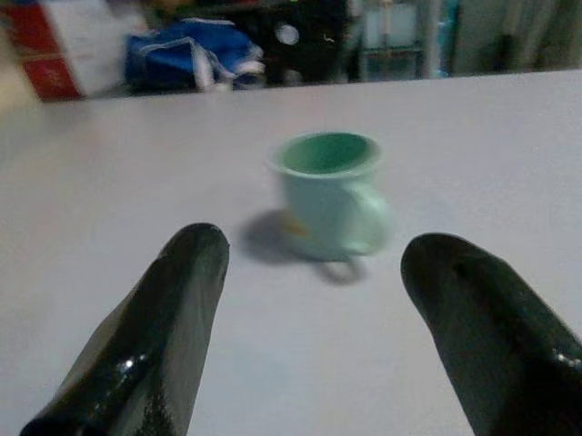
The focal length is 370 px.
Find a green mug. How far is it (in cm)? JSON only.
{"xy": [331, 193], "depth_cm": 25.1}
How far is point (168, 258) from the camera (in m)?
0.08
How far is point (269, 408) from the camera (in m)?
0.20
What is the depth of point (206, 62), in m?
0.81
